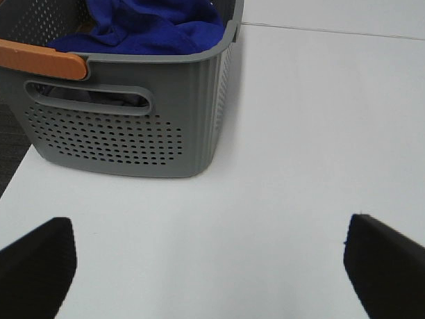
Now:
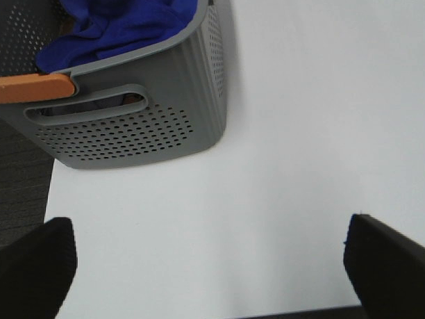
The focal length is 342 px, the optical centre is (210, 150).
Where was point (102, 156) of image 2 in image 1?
[83, 154]
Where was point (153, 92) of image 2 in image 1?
[158, 102]
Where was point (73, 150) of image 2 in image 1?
[56, 140]
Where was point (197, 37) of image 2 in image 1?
[215, 63]
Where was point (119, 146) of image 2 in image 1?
[104, 148]
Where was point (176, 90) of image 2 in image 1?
[181, 107]
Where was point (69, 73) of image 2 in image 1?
[86, 57]
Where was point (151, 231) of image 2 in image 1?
[109, 243]
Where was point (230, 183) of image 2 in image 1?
[202, 215]
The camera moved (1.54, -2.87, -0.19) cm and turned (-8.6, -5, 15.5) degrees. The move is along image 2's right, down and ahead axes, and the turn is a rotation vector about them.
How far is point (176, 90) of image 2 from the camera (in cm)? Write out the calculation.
Same point in image 1: (181, 107)
Lens distortion: small
With the camera's turn undone = (181, 107) rotated by (8.6, 5, -15.5) degrees = (192, 60)
Parallax in y = 60 - 90 = -30 px
Pixels from centre = 60 - 150 = -90 px
Depth = (focal length * move down - pixels from centre * move ahead) / parallax = (342 * (-2.87) - (-90) * (-0.19)) / (-30) = (-981.54 - 17.1) / (-30) = -998.64 / (-30) = 33.3 cm
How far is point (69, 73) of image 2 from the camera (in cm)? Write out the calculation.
Same point in image 1: (86, 57)
Lens distortion: small
With the camera's turn undone = (86, 57) rotated by (8.6, 5, -15.5) degrees = (86, 38)
Parallax in y = 38 - 73 = -35 px
Pixels from centre = 38 - 150 = -112 px
Depth = (focal length * move down - pixels from centre * move ahead) / parallax = (342 * (-2.87) - (-112) * (-0.19)) / (-35) = (-981.54 - 21.28) / (-35) = -1002.82 / (-35) = 28.7 cm
